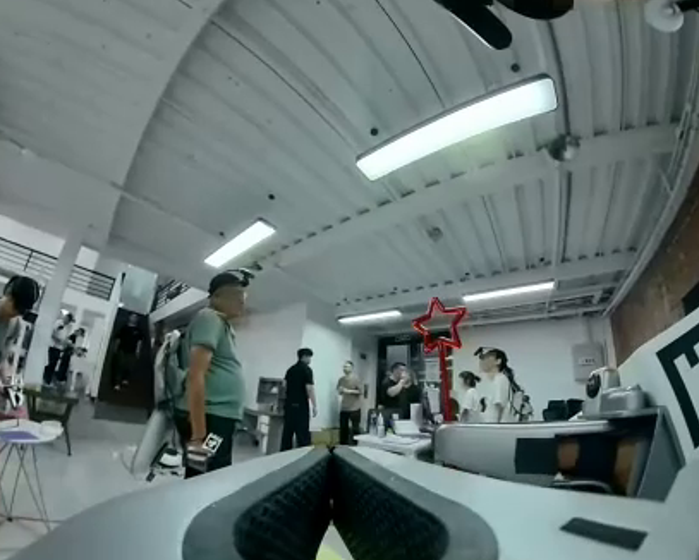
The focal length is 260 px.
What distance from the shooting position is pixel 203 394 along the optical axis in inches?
43.63

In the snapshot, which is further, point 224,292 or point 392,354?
point 392,354

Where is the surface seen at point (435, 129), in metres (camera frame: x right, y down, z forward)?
(0.513, -0.901, 1.457)

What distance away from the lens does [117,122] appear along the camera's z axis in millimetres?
1582

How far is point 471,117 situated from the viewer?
134.7 centimetres

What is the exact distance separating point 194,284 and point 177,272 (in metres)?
0.371

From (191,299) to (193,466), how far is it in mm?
5134

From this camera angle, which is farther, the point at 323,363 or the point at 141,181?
the point at 323,363

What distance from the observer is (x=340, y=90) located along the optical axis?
5.391 ft

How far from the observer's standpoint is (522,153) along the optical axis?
1.944m

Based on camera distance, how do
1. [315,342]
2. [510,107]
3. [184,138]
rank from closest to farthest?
[510,107] < [184,138] < [315,342]

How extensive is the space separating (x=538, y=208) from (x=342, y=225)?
2.149 metres

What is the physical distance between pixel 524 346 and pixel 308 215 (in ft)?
15.414

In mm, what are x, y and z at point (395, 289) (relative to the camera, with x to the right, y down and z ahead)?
(824, 158, 4612)

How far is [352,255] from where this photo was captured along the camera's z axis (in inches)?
144.25

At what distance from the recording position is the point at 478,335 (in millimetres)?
5126

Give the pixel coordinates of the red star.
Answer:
(440,323)

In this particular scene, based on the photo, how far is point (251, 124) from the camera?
1867mm
